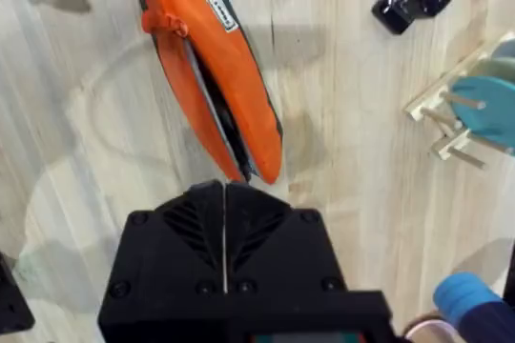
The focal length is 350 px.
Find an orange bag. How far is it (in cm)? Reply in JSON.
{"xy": [210, 66], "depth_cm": 28.0}
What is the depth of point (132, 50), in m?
0.36
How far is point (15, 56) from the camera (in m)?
0.36
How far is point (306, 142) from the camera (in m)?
0.42
